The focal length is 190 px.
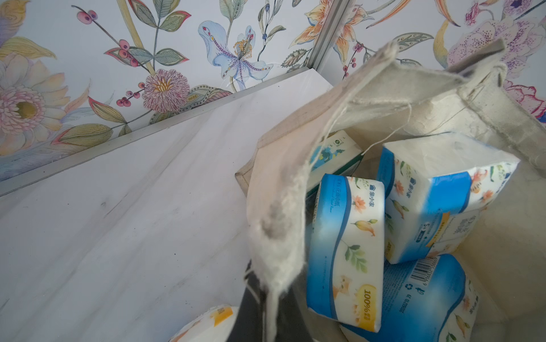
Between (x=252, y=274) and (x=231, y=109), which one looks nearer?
(x=252, y=274)

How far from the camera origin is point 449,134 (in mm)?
188

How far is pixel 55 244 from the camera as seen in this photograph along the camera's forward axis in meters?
0.24

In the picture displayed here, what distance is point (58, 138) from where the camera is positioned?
285 millimetres

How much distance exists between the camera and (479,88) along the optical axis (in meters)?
0.17

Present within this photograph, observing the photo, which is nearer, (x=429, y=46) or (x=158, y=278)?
(x=158, y=278)

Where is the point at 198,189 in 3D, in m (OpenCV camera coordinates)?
(-0.119, 0.036, 0.318)

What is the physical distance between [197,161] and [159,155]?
63 mm

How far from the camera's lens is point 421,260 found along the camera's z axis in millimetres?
203

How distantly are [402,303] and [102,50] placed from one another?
452 millimetres

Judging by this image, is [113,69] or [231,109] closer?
[113,69]

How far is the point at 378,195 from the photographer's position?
0.18 meters

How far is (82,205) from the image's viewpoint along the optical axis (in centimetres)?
26.5

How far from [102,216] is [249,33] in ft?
1.33

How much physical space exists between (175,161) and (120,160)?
3.17 inches

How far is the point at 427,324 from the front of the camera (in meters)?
0.17

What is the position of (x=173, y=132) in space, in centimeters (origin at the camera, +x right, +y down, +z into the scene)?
(-18.0, -6.0, 35.9)

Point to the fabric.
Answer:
(277,225)
